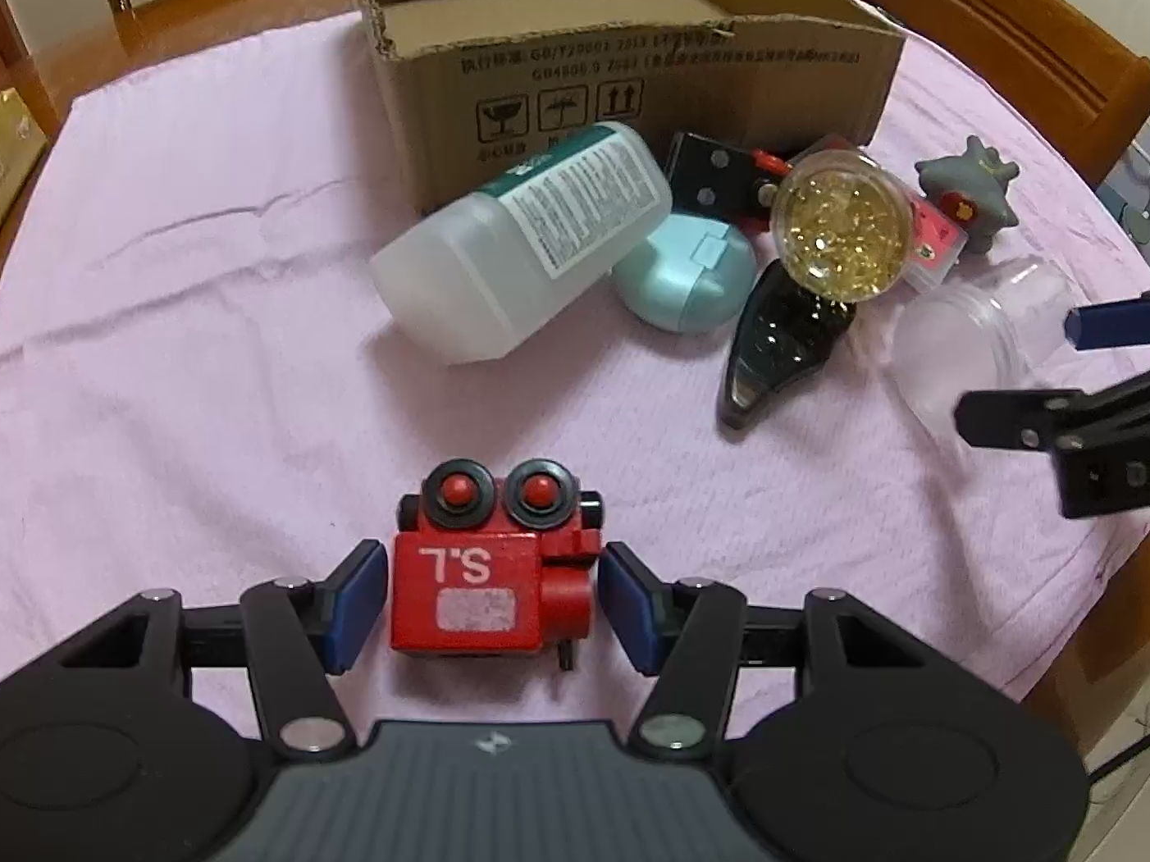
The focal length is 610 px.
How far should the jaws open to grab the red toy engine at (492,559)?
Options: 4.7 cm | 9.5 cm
4.7 cm
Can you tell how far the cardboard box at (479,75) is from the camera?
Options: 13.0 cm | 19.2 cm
19.2 cm
